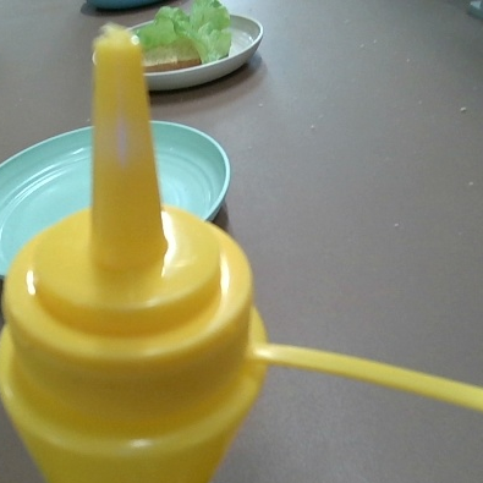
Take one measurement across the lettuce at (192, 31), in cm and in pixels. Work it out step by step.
True size ≈ 10.6 cm
Endpoints: (137, 31), (230, 31)
Size in the image = 230 − 137 = 93 px
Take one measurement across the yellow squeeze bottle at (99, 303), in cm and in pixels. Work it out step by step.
True size ≈ 4.6 cm
Endpoints: (10, 269), (265, 366)
Size in the image = √((265 − 10)² + (366 − 269)²) = 273 px
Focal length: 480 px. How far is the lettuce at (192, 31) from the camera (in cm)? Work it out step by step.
Depth = focal length × true size / size in the image = 480 × 10.6 / 93 = 54.7 cm
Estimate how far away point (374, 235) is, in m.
0.300
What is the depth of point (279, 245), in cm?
30.6
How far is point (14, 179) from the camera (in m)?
0.385
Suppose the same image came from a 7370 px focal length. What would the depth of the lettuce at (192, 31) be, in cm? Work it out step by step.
Depth = focal length × true size / size in the image = 7370 × 10.6 / 93 = 840.0 cm
